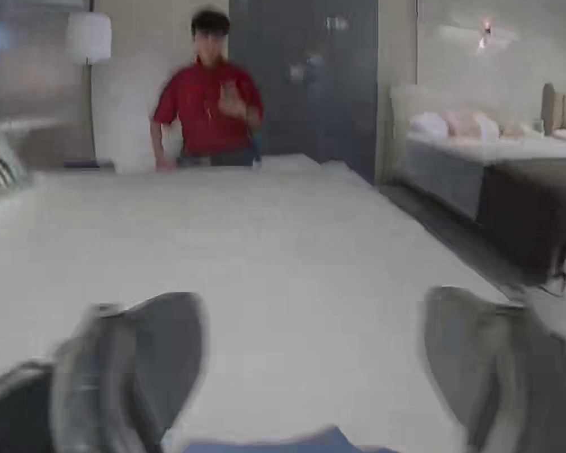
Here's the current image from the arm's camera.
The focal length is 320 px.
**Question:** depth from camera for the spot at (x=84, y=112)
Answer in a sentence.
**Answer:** The distance between the lens and the spot at (x=84, y=112) is 2425 millimetres.

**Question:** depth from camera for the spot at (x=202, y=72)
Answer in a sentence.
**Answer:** The distance between the lens and the spot at (x=202, y=72) is 1476 millimetres.

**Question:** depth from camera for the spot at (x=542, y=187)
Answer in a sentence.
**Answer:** The distance between the lens and the spot at (x=542, y=187) is 1131 millimetres.

